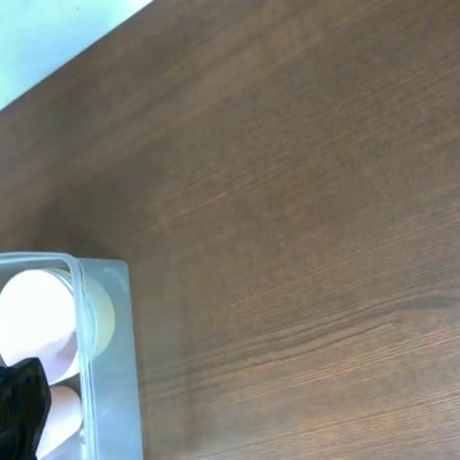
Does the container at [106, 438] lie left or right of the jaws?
left
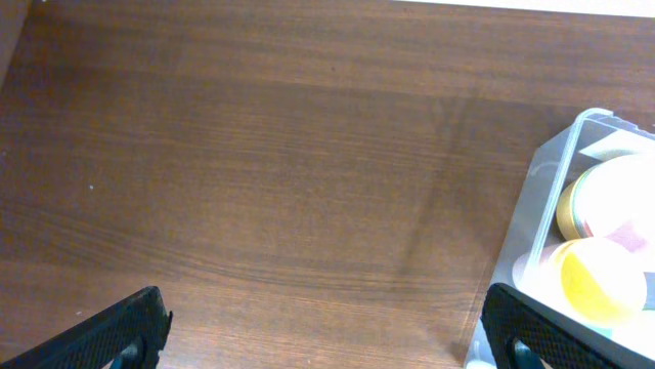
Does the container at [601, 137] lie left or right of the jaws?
right
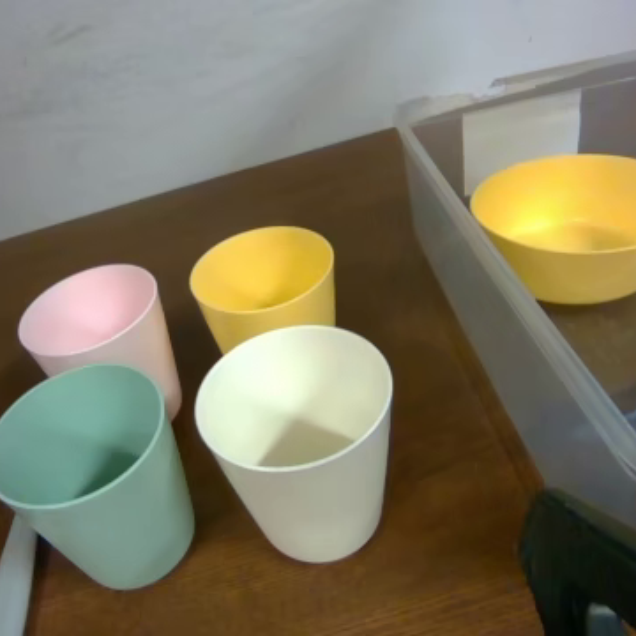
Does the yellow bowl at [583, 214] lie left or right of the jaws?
right
